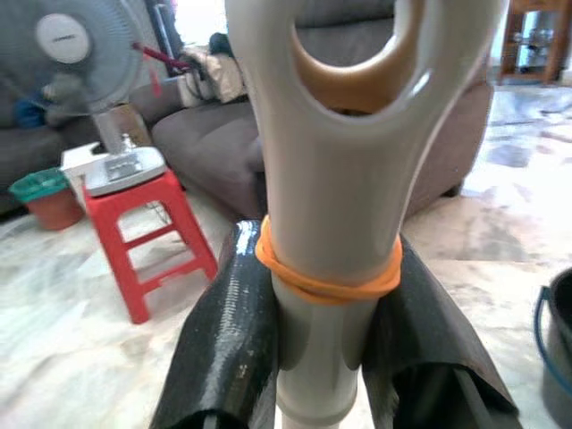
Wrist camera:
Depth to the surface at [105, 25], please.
915 mm, roughly.
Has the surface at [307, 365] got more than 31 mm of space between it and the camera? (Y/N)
Y.
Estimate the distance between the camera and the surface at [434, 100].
I'd estimate 74 mm.
